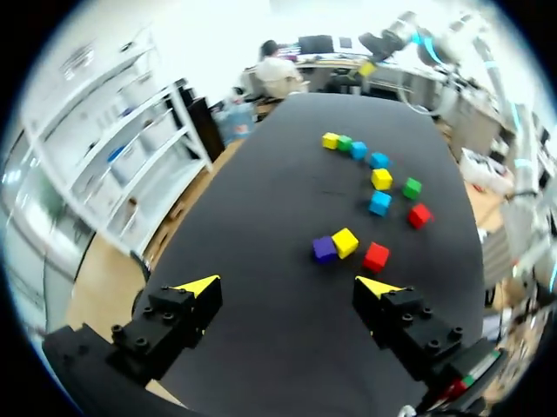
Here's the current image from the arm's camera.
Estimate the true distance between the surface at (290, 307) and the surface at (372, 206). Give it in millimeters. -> 226mm
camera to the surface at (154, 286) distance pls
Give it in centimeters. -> 29.2cm
